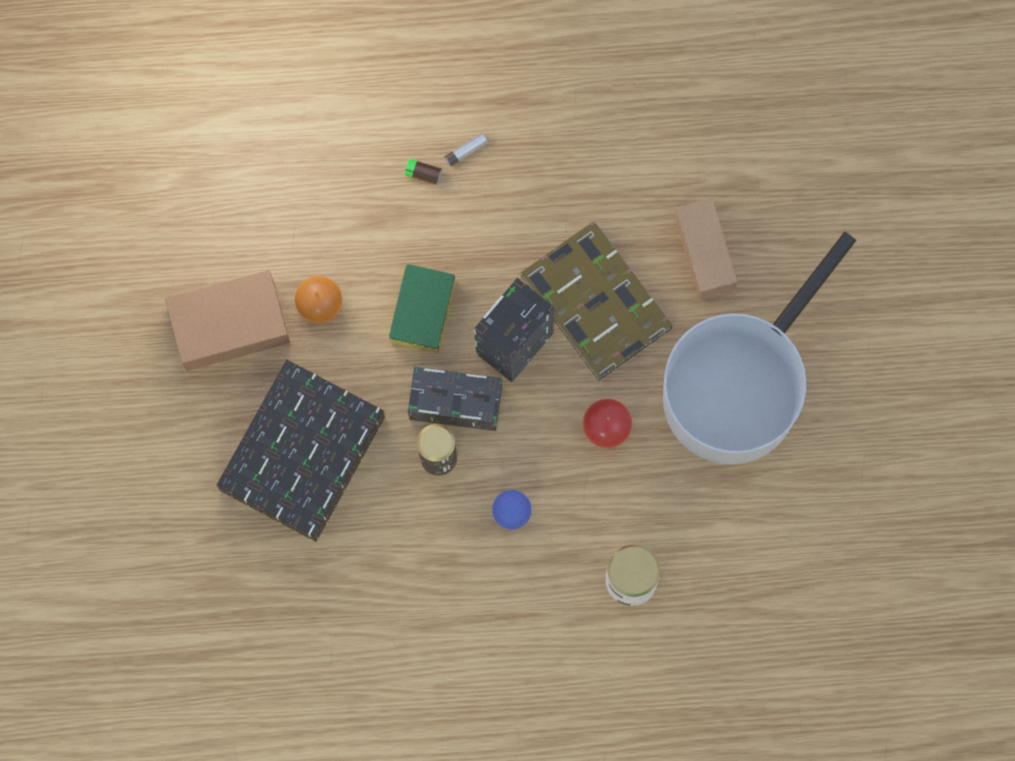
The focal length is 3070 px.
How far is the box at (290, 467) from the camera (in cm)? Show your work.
Real span: about 20.9 cm
Endpoints: (265, 514), (336, 386)
Span in the image = sqrt((336 - 265)^2 + (514 - 386)^2) = 146 px
Distance = focal length * real span / span in the image = 3070 * 20.9 / 146 = 439.5 cm
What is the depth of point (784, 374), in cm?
443.5
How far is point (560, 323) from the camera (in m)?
4.43
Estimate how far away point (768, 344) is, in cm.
443.2
